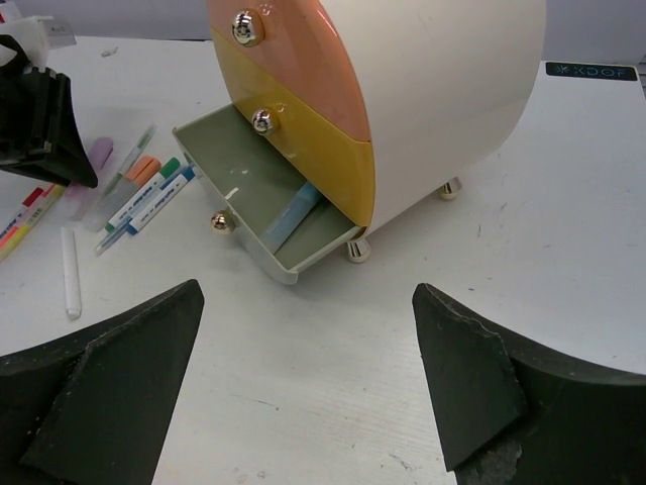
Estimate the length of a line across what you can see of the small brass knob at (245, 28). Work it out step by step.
True size ≈ 2.0 cm
Edges: (232, 28), (263, 28)
Size in the image = 263 − 232 = 31 px
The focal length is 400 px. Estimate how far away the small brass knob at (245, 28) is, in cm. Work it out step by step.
Distance = focal length × true size ÷ size in the image = 400 × 2.0 ÷ 31 = 25.8 cm
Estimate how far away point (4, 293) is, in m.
0.415
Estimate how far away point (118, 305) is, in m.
0.393
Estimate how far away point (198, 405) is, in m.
0.329
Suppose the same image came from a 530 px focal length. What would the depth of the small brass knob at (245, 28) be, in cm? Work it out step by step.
Distance = focal length × true size ÷ size in the image = 530 × 2.0 ÷ 31 = 34.2 cm
